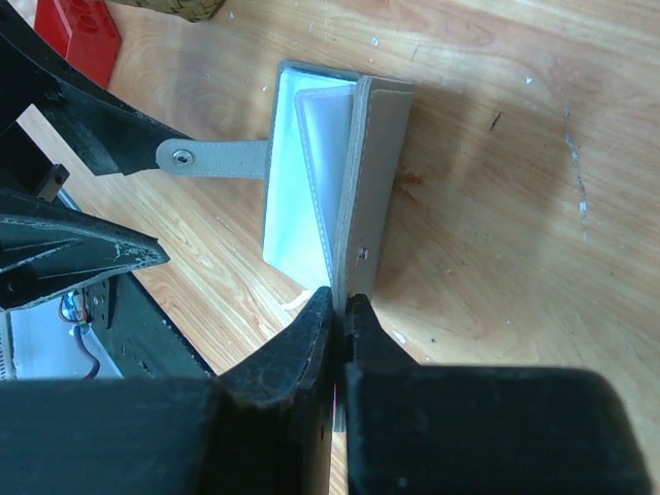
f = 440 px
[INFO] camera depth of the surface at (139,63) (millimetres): 329
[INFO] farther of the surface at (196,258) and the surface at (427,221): surface at (196,258)
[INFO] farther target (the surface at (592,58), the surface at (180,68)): surface at (180,68)
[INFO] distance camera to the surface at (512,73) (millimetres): 147
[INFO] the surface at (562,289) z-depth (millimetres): 148
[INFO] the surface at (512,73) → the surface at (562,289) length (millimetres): 76
